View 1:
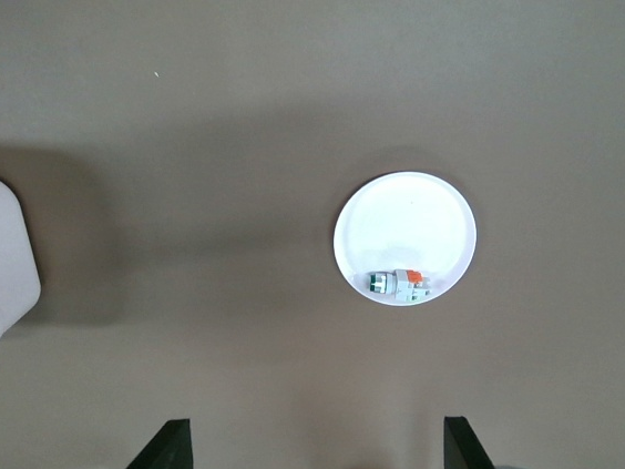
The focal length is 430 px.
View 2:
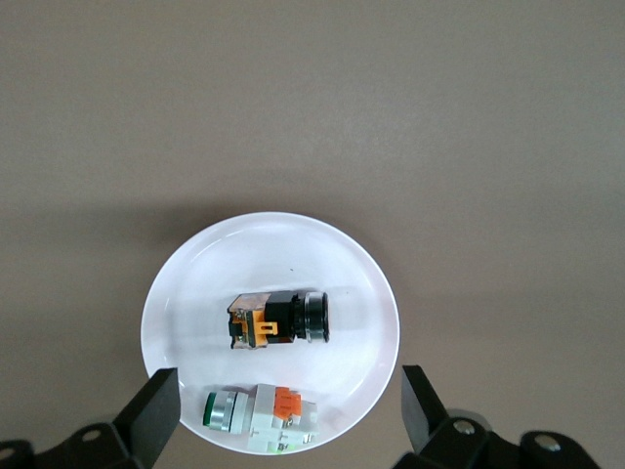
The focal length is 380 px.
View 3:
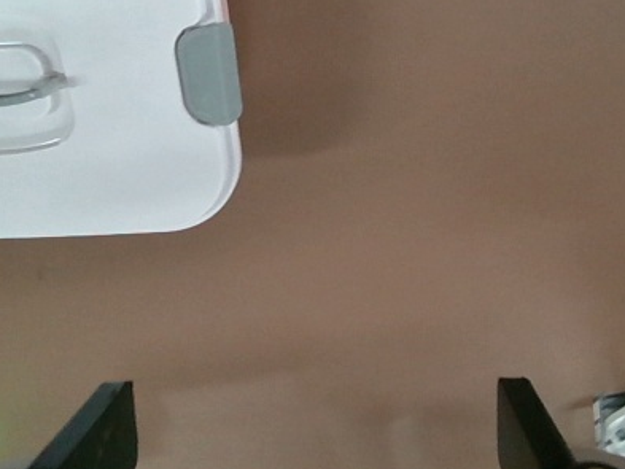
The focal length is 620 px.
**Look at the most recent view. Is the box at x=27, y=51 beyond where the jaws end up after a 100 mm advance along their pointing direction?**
Yep

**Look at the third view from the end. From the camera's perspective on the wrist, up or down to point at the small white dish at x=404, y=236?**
Up

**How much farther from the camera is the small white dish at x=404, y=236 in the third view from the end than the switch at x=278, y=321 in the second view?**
320 mm

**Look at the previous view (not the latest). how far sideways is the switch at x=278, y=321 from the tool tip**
12 mm left

